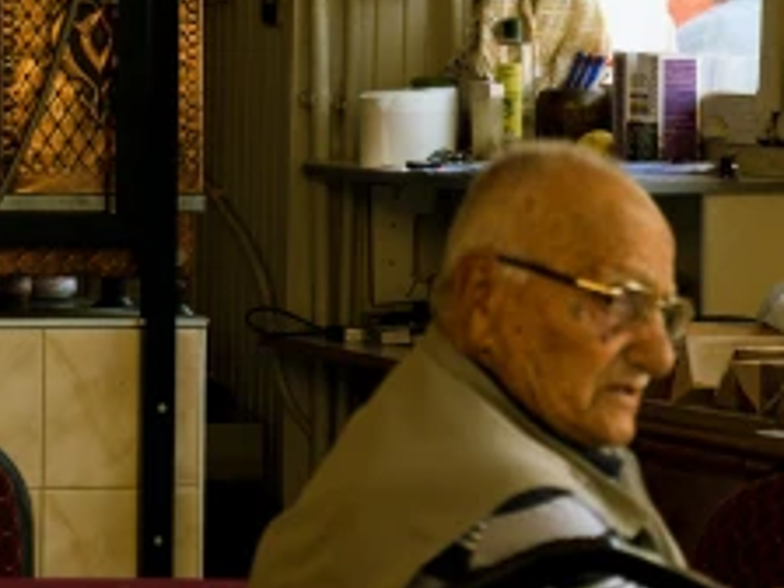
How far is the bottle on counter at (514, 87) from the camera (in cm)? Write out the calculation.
Opposite edges: (512, 13), (512, 142)
True size ~ 25.3 cm
Size in pixels = 142 - 13 = 129 px
Focal length ~ 4000 px
Distance = focal length * true size / size in pixels = 4000 * 25.3 / 129 = 784.5 cm
